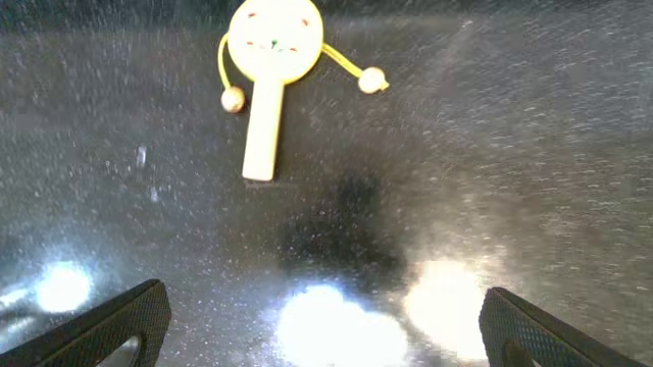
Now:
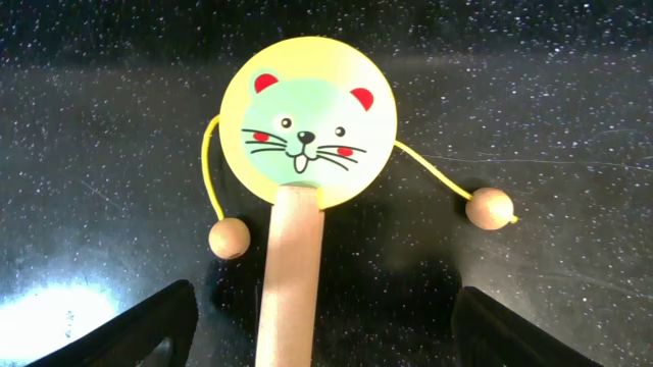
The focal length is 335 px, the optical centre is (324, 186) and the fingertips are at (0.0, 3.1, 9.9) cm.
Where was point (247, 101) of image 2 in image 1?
[243, 24]
